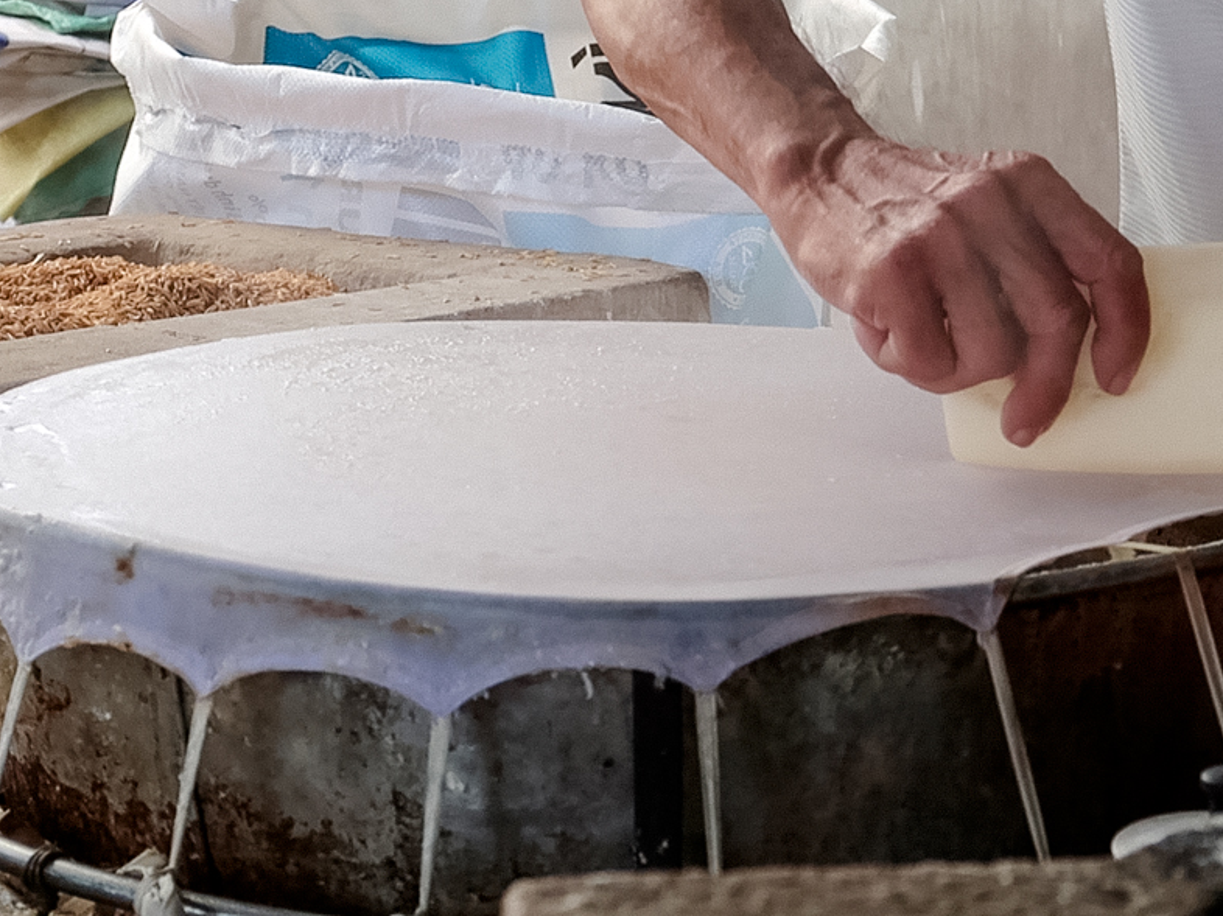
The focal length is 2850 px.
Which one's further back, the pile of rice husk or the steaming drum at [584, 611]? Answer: the pile of rice husk
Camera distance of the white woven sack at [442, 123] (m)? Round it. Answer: roughly 1.7m
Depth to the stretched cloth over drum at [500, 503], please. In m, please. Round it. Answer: roughly 0.9m
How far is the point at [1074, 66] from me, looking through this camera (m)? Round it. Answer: roughly 1.9m
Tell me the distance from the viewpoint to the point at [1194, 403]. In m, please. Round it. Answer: roughly 1.0m
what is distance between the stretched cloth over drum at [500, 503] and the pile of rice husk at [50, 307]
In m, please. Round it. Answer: roughly 0.6m
